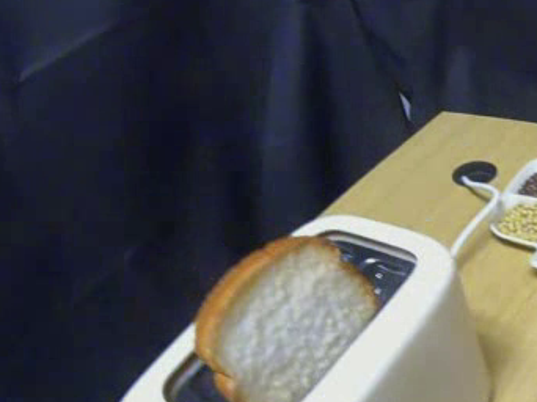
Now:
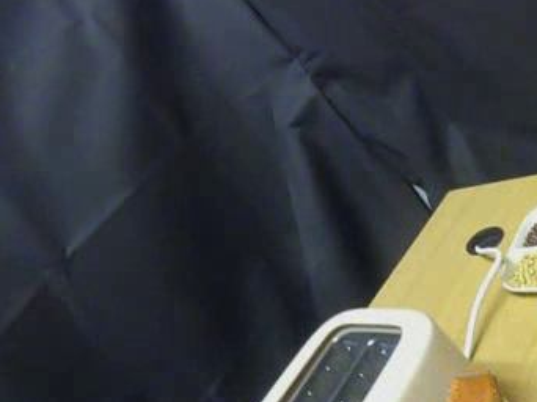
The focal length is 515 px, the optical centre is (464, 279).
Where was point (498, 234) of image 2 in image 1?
[490, 171]
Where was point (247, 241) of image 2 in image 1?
[208, 110]
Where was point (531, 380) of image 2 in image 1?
[504, 339]
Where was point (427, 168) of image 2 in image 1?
[422, 81]
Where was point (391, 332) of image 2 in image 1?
[401, 257]
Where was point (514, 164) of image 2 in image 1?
[506, 101]
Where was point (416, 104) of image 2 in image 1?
[437, 17]
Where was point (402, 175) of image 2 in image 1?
[394, 80]
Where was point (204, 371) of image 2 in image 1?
[120, 240]
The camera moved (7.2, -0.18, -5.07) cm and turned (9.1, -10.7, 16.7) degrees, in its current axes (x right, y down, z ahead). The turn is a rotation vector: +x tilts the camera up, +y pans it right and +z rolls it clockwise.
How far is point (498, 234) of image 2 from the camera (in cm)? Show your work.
Match in image 1: (490, 171)
Lens distortion: too large to triangulate
Depth by eye ~ 67.3 cm
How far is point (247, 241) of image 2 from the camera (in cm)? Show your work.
Match in image 1: (208, 110)
Lens distortion: too large to triangulate
Depth by eye ~ 97.3 cm
